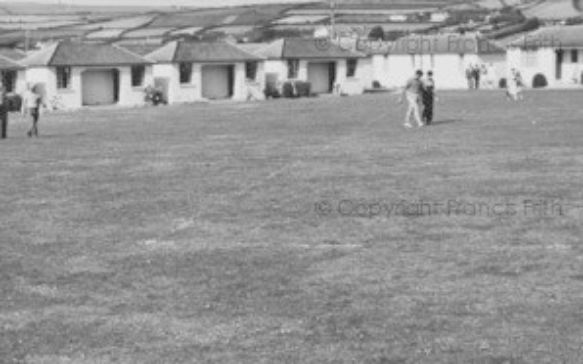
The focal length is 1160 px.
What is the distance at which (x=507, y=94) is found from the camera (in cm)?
6485

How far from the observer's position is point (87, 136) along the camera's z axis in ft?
135

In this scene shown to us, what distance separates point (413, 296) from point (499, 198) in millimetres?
8357

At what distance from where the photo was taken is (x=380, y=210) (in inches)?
758

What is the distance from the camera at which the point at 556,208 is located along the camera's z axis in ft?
62.6

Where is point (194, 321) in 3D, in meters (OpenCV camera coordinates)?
(-0.95, 1.37, 11.29)

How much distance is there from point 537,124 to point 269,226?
2575 centimetres

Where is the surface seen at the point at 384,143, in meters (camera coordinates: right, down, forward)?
(2.64, -1.09, 33.70)

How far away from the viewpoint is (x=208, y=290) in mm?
12839

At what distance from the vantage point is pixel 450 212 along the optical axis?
61.9 ft

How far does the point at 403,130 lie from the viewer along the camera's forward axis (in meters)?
39.8

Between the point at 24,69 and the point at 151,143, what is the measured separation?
125 ft

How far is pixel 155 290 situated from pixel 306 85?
68032 millimetres

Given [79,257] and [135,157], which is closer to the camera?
[79,257]

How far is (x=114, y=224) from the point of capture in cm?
1804

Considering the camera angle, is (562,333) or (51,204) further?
(51,204)

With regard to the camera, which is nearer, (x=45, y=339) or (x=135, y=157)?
(x=45, y=339)

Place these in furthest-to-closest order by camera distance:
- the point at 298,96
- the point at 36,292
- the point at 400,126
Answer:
the point at 298,96 → the point at 400,126 → the point at 36,292

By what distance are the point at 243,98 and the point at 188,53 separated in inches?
194

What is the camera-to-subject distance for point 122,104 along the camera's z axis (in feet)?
246

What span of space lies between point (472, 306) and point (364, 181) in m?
11.8

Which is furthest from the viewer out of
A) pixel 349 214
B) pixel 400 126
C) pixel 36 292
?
pixel 400 126

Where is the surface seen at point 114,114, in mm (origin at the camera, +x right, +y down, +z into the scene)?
(-9255, -3544, 60190)
